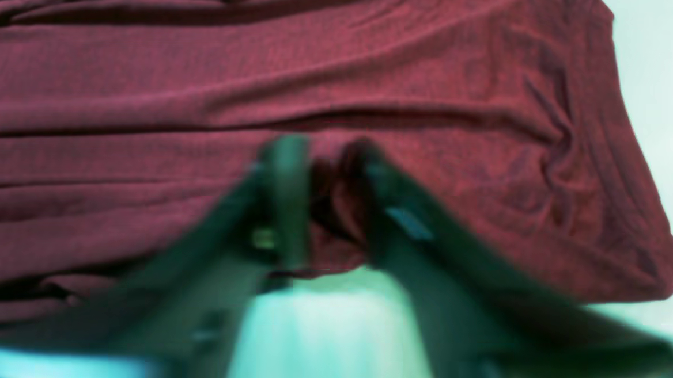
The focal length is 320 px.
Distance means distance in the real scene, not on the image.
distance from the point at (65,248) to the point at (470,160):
21 cm.
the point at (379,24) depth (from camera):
21 cm.
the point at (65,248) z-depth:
15 cm.
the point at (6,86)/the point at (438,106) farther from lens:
The point at (6,86).
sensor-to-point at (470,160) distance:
17 cm.
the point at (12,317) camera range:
14 cm.
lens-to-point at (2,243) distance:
16 cm.
